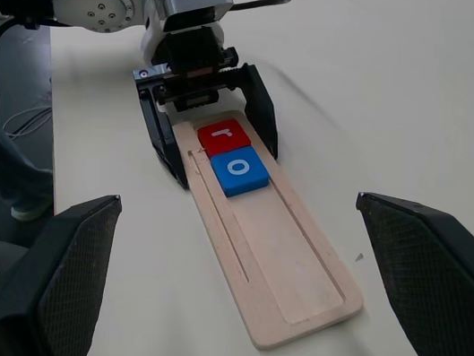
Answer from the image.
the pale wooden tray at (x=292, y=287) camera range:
190 millimetres
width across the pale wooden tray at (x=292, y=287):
62 millimetres
